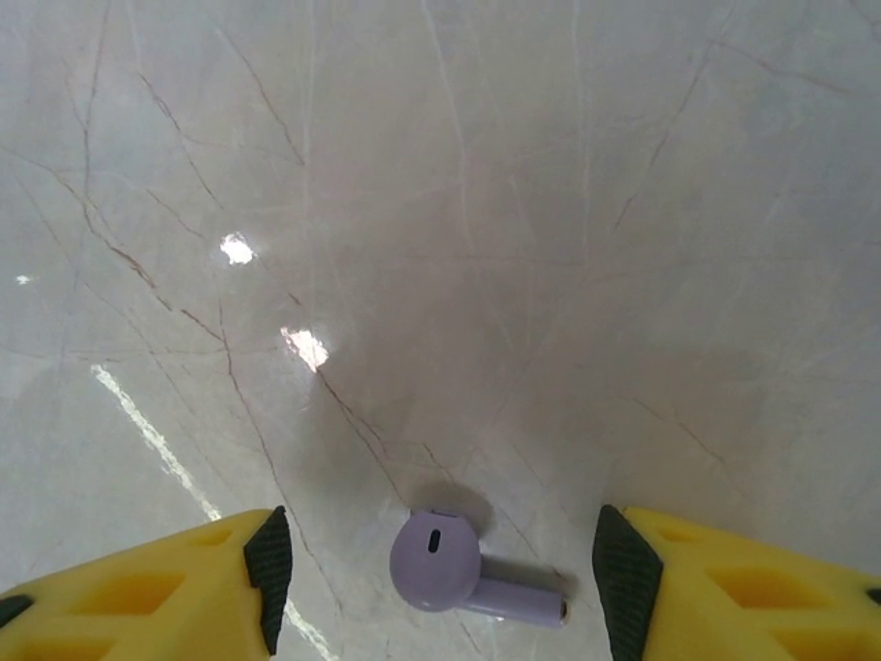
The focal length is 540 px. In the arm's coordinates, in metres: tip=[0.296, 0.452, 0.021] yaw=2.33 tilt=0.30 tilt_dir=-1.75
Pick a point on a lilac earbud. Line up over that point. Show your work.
Lilac earbud: pixel (435, 550)
Where the gripper would land: (442, 536)
Gap right in the picture: about -0.002 m
Gap up in the picture: about -0.002 m
Picture right, in the arm's axes = (cos(yaw), sin(yaw)) = (cos(2.33), sin(2.33)) = (-0.688, 0.725)
Picture up, in the arm's axes = (-sin(yaw), cos(yaw)) = (-0.725, -0.688)
Move = gap right * picture right + gap up * picture up = -0.002 * (-0.688, 0.725) + (-0.002) * (-0.725, -0.688) = (0.003, 0.000) m
New position = tip + move = (0.296, 0.452) + (0.003, 0.000) = (0.299, 0.452) m
Distance to move = sqrt(0.003^2 + 0.000^2) = 0.003 m
Lined up before moving (within 0.02 m)? 0.003 < 0.02, so yes
